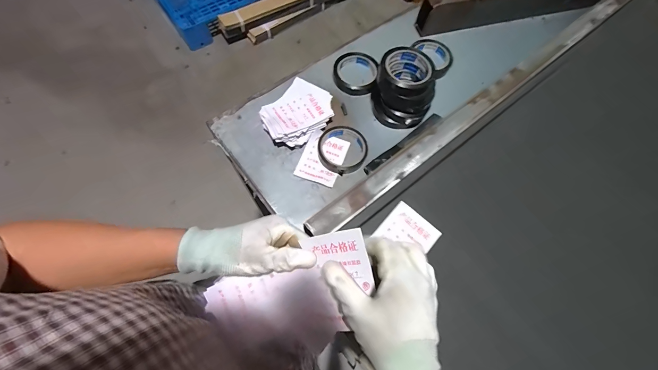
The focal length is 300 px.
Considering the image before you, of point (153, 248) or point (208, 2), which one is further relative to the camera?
point (208, 2)

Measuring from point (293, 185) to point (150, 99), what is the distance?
4.827 ft

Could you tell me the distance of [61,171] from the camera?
162.4 centimetres

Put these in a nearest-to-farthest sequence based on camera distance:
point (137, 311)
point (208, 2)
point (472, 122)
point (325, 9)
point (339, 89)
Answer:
point (137, 311)
point (472, 122)
point (339, 89)
point (208, 2)
point (325, 9)

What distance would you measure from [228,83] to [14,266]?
70.61 inches

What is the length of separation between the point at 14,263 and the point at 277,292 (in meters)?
0.25

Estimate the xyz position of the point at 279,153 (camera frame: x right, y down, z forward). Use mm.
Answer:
(-93, -59, 564)

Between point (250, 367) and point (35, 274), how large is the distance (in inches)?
8.84

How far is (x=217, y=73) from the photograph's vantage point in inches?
70.86

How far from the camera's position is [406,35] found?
27.93 inches

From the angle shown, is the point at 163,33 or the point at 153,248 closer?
the point at 153,248

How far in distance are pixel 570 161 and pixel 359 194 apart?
335mm

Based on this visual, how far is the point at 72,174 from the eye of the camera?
64.78 inches

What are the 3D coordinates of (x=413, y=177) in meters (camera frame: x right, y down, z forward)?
(0.137, -0.012, 0.483)

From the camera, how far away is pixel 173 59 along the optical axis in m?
1.73

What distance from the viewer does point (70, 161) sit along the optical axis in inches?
64.27

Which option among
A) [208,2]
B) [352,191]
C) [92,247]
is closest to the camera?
[92,247]

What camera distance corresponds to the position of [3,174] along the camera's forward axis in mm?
1546

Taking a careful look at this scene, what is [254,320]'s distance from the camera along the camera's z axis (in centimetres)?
34.6

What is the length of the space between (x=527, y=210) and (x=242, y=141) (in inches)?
20.28

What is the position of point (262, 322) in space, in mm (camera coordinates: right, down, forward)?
(-78, 160, 345)

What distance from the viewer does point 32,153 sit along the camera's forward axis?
1584 mm

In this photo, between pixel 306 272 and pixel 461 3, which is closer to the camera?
pixel 306 272
